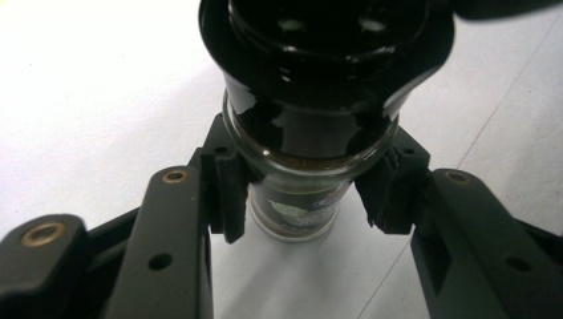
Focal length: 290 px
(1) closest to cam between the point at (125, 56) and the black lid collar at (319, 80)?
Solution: black lid collar at (319, 80)
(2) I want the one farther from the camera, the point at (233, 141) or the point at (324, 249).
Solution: point at (324, 249)
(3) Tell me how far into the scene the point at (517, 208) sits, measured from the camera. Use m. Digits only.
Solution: 0.139
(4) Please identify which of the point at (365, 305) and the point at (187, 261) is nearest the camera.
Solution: point at (187, 261)
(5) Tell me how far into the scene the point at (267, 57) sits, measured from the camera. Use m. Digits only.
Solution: 0.036
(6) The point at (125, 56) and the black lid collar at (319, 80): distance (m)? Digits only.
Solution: 0.185
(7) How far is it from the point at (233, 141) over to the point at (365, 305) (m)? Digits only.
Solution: 0.098
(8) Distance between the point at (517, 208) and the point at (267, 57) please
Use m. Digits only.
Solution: 0.159
